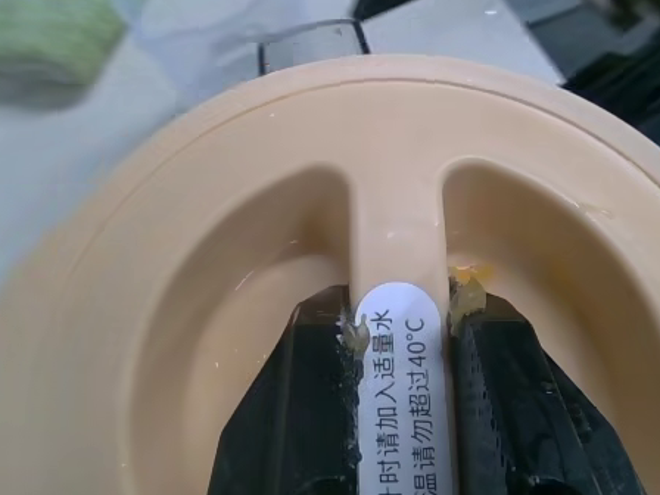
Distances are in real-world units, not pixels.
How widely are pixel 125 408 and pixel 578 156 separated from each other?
0.093 meters

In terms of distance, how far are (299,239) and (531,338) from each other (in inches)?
2.17

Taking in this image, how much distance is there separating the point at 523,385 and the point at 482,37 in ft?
1.093

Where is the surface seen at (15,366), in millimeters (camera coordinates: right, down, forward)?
(-53, 20, 97)

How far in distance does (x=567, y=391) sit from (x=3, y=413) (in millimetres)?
86

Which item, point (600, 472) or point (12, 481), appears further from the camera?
point (12, 481)

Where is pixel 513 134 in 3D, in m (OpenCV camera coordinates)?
(0.036, -0.022, 0.112)

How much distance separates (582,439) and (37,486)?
0.078 meters

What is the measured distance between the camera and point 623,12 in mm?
184

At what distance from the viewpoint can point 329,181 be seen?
0.357ft

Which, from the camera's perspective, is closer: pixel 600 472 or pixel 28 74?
pixel 600 472

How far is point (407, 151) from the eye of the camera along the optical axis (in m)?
0.109

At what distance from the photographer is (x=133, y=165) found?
114mm

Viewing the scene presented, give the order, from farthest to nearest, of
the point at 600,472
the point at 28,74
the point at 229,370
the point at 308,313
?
the point at 28,74 > the point at 229,370 > the point at 308,313 > the point at 600,472

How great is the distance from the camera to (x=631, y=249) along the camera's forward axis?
0.102 meters

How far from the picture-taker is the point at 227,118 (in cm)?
11.6

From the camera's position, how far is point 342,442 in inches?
2.40

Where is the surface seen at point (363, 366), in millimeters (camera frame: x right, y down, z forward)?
(5, 18, 85)

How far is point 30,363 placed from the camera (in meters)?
0.097

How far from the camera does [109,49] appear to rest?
406mm

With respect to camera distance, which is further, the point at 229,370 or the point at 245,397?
the point at 229,370

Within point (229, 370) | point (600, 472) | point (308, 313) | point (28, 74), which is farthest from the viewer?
point (28, 74)

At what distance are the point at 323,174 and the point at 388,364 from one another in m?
0.040
